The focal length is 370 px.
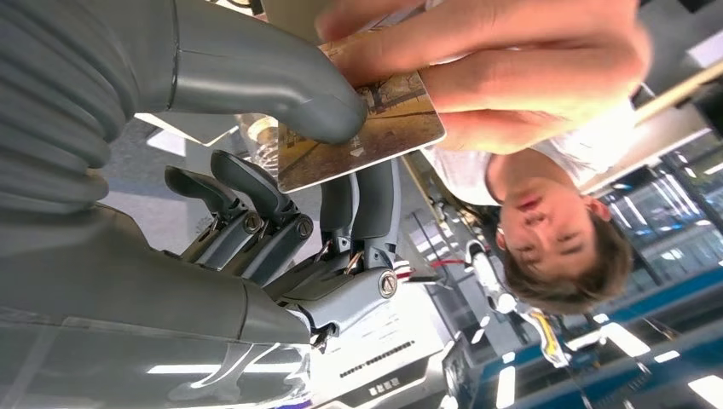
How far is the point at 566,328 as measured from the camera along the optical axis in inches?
71.15

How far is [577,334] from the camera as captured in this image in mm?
1766

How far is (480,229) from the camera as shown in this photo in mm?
2053

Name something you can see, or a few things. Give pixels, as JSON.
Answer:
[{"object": "brown patterned card", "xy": [367, 131]}]

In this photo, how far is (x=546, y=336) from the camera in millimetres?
1755
